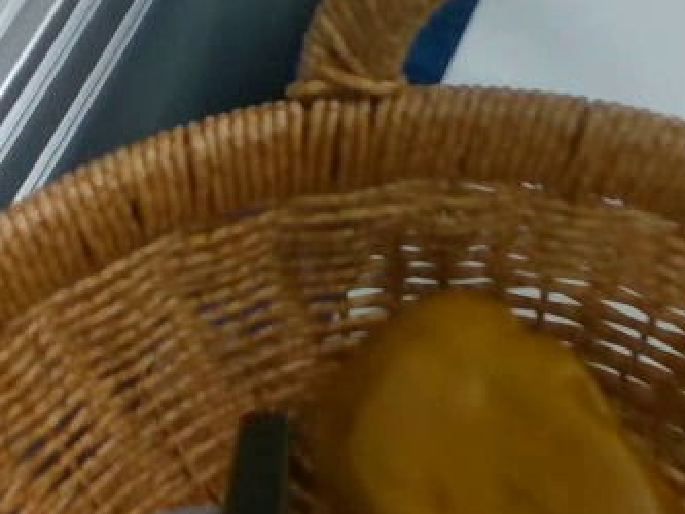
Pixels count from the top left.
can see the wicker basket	yes
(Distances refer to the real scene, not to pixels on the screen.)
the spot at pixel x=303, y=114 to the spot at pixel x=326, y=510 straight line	8.6 centimetres
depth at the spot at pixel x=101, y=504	26.6 centimetres
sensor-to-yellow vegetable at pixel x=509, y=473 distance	22.5 centimetres
